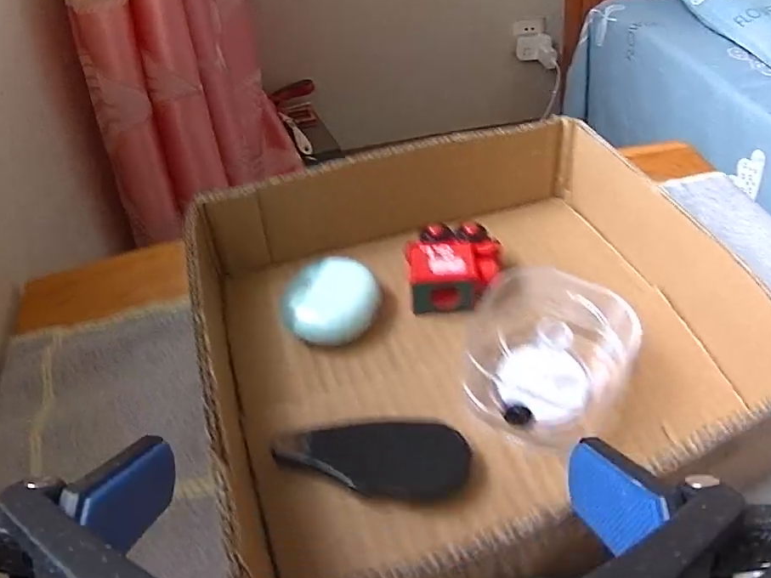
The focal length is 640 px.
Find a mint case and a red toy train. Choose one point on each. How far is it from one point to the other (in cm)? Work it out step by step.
Mint case: at (329, 300), depth ≈ 33.2 cm
Red toy train: at (450, 266), depth ≈ 33.8 cm
Gap in the image plane ≈ 6.6 cm
Depth gap = 33.8 - 33.2 = 0.6 cm
Distance = √(gap in the image plane² + depth gap²) = √(6.6² + 0.6²) = 6.6 cm
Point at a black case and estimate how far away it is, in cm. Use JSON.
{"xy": [381, 460], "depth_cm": 26.4}
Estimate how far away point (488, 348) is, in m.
0.280
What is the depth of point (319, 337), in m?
0.329
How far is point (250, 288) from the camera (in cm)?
37.9
